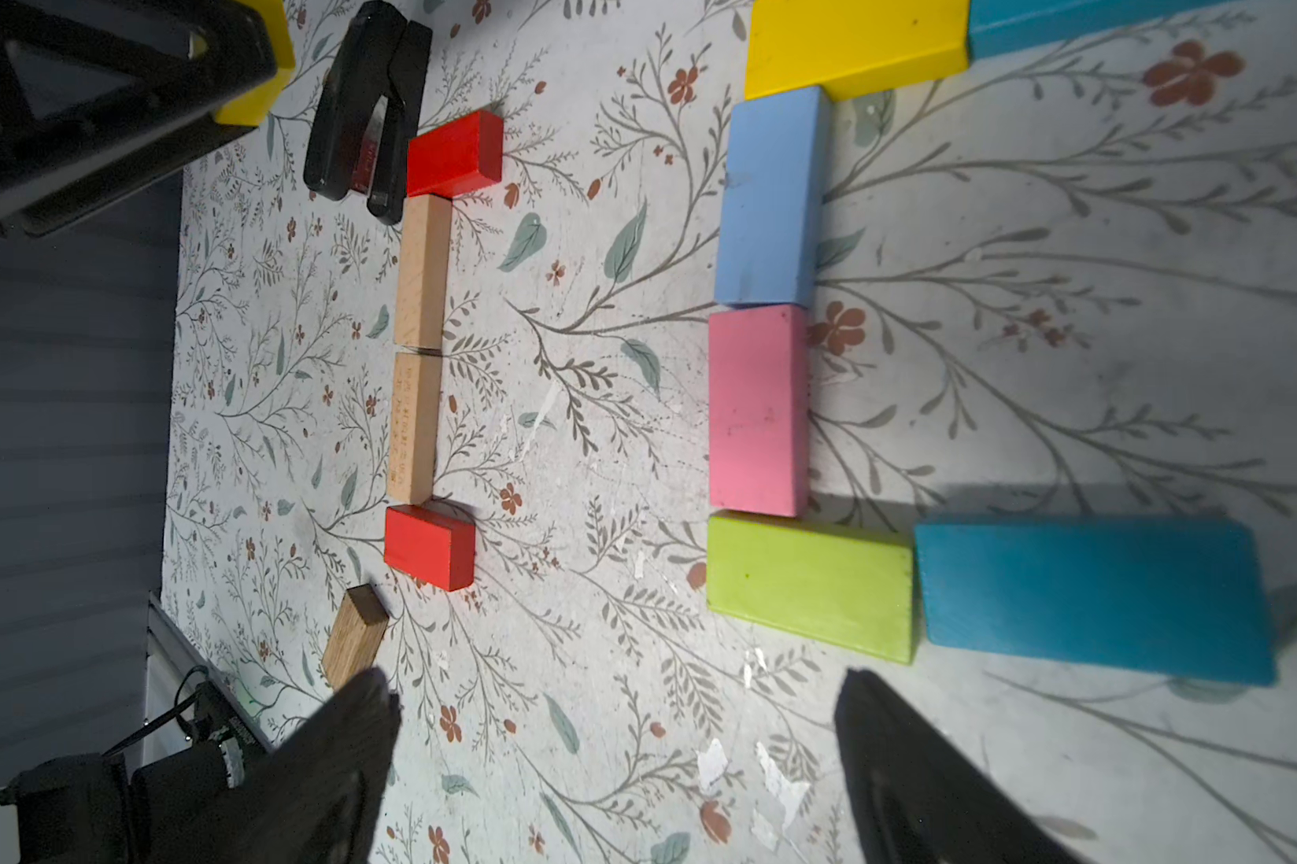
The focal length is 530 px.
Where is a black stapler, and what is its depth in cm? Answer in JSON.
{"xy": [378, 66], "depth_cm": 28.5}
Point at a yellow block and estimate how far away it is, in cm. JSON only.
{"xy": [866, 30], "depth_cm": 15.0}
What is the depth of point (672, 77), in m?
0.206
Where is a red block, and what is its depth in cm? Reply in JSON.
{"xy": [430, 541], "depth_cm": 26.9}
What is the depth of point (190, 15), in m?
0.133
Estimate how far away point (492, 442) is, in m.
0.266
